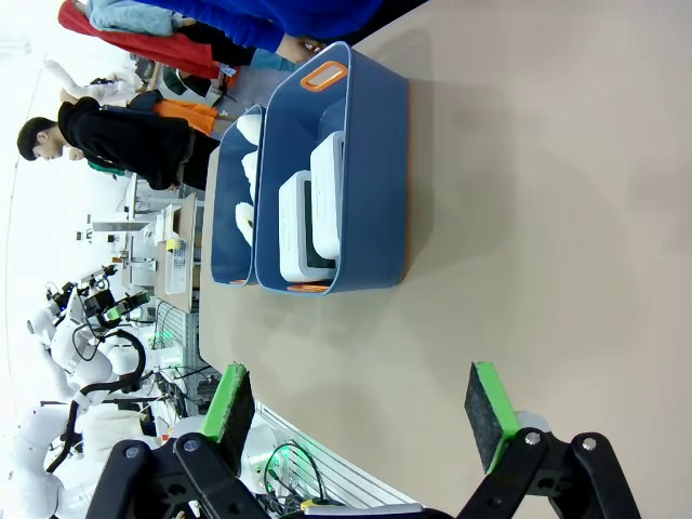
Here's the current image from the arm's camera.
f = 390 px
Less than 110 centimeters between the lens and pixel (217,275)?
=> Yes
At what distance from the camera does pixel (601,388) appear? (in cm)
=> Approx. 24.3 centimeters
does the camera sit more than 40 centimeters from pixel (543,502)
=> No
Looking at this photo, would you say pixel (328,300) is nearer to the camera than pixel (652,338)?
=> No
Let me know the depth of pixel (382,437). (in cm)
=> Approx. 44.0 centimeters
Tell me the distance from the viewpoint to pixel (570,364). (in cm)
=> Approx. 26.8 centimeters
